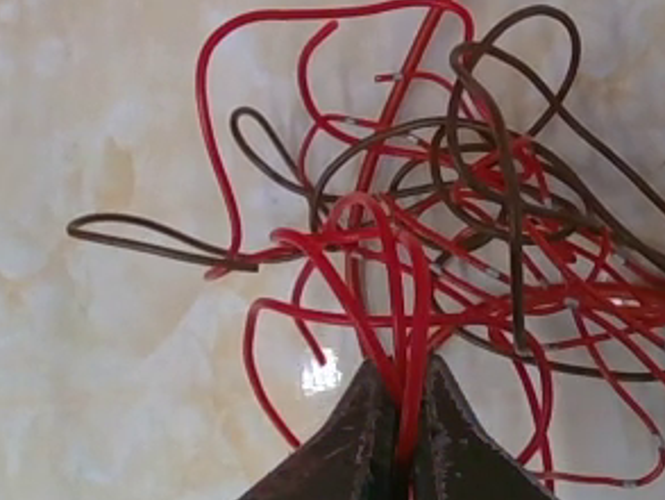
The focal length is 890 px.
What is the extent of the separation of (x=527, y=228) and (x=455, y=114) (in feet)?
0.104

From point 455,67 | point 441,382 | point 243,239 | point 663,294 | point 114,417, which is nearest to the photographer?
point 441,382

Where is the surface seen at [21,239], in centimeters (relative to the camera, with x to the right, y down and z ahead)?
(-9.2, -0.3, 27.6)

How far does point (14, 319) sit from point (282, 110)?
11.1 centimetres

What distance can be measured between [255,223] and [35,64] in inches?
3.62

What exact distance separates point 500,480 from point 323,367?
0.434 ft

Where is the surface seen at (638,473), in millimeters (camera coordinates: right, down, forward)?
(65, 48, 183)

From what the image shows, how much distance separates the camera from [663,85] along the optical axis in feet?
0.593

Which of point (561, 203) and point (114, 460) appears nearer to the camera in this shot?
point (561, 203)

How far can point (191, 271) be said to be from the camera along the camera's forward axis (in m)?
0.244

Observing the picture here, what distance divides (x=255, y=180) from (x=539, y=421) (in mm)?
94

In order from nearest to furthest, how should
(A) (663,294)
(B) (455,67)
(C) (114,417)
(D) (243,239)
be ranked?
(A) (663,294), (B) (455,67), (D) (243,239), (C) (114,417)

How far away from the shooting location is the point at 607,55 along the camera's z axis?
187 millimetres

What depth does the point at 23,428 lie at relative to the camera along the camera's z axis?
0.276 metres

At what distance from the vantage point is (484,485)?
90 millimetres

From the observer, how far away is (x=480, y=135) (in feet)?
0.654

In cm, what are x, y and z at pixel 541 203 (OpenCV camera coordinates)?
(4.4, -1.0, 18.5)

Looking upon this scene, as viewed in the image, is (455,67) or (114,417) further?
(114,417)

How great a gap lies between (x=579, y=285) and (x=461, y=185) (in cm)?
3.3

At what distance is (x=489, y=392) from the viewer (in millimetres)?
200

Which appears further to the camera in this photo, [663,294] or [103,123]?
[103,123]

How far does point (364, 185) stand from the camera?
21.3 cm

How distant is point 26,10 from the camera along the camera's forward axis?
27.5cm
